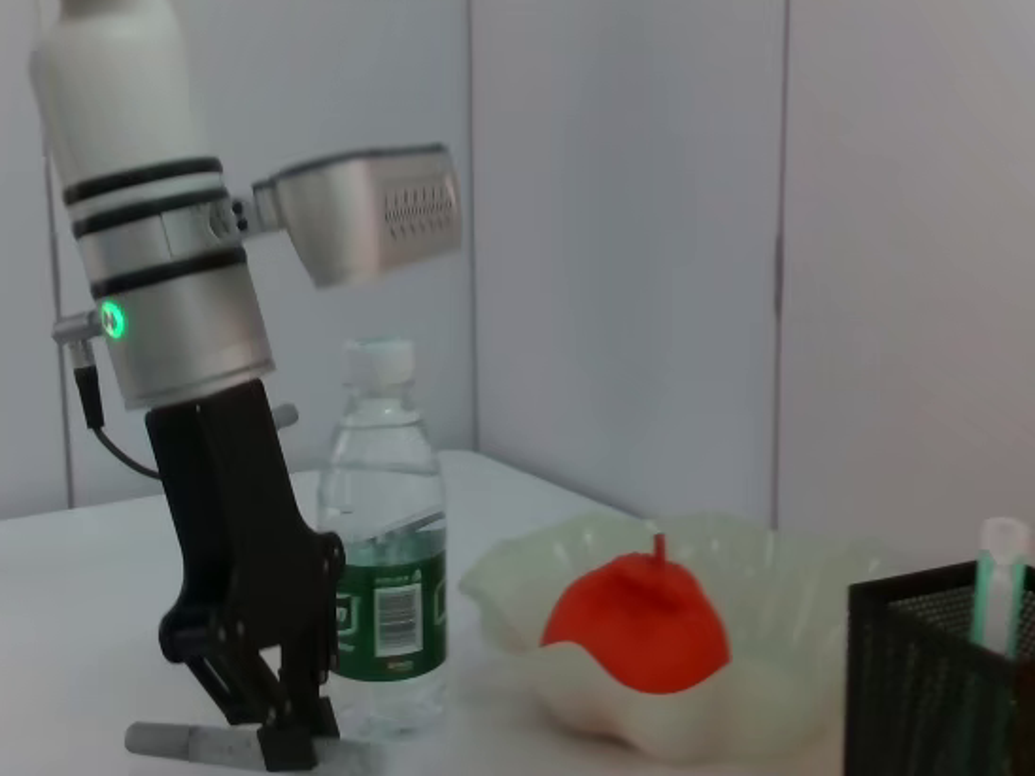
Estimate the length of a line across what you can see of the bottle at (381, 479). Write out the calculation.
Actual size ~ 18.2 cm
Edges: (379, 341), (386, 737)
Apparent size = sqrt((386 - 379)**2 + (737 - 341)**2) = 396 px
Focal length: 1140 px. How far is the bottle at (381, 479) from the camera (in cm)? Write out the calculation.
Depth = focal length * actual size / apparent size = 1140 * 18.2 / 396 = 52.4 cm
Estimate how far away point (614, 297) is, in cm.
86.7
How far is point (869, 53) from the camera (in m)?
0.63
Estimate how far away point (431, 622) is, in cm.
52.5
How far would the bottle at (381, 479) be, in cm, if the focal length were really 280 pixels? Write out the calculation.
Depth = focal length * actual size / apparent size = 280 * 18.2 / 396 = 12.9 cm
